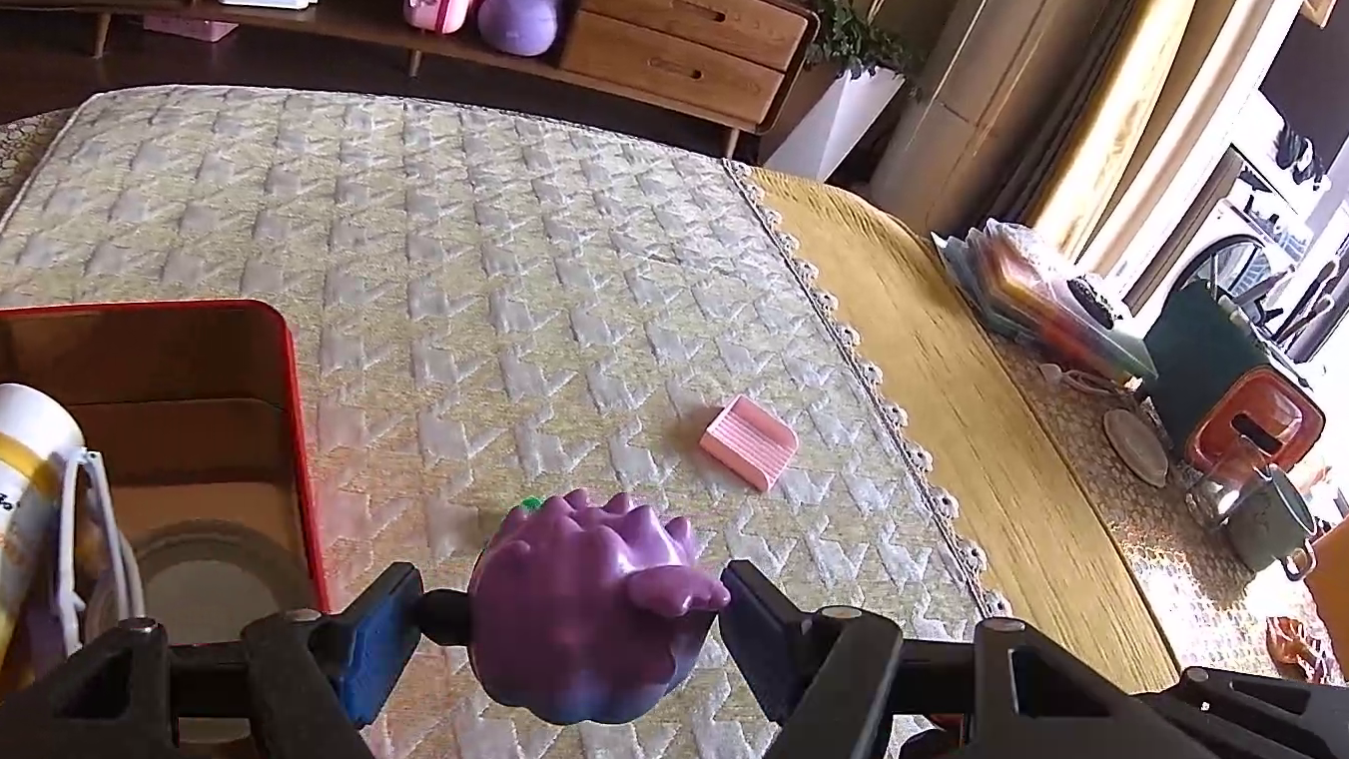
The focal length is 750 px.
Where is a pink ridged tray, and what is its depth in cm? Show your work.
Location: (747, 440)
Endpoints: (714, 416), (786, 467)
Span in pixels = sqrt((786 - 714)^2 + (467 - 416)^2) = 88 px
Real span ≈ 4.5 cm
Depth = focal length * real span / span in pixels = 750 * 4.5 / 88 = 38.4 cm
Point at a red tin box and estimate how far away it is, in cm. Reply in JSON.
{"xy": [283, 373], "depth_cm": 24.8}
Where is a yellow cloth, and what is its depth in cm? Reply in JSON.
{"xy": [978, 431], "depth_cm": 45.0}
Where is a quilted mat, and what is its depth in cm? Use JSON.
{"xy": [428, 273], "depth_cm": 39.0}
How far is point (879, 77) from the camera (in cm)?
156.1
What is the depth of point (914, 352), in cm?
49.2
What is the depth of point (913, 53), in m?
1.584
